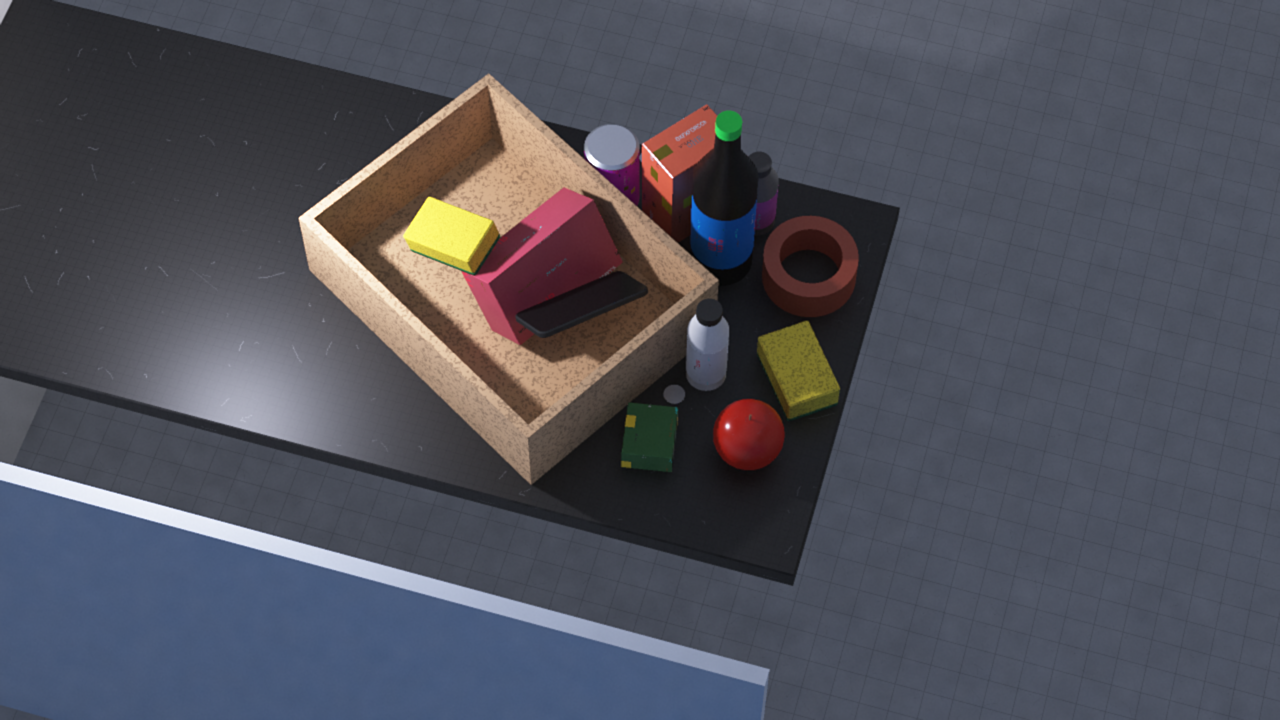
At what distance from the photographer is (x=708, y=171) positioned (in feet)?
10.225

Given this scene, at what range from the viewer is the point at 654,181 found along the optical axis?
3.242 m

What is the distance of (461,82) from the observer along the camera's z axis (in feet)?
13.936

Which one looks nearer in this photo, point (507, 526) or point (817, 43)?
point (507, 526)

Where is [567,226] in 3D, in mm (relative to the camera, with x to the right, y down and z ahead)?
(-85, -157, 3204)

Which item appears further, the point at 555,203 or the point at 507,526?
the point at 507,526

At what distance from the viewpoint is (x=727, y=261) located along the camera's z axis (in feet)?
10.646

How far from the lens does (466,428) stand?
320.1 centimetres

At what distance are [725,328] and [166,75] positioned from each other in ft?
2.719

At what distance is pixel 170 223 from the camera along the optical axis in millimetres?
3335

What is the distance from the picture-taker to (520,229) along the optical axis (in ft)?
10.577

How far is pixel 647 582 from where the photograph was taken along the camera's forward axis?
12.596ft

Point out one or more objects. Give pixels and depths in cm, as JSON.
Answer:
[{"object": "phone", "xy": [581, 304], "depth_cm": 318.6}, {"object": "box", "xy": [649, 437], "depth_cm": 315.4}]

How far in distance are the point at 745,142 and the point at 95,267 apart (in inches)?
48.61

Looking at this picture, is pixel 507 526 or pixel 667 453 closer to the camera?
pixel 667 453

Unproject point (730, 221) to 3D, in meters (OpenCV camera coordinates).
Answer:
(0.105, -0.161, 3.165)

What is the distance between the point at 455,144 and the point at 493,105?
0.223 ft

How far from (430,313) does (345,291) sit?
0.106 meters
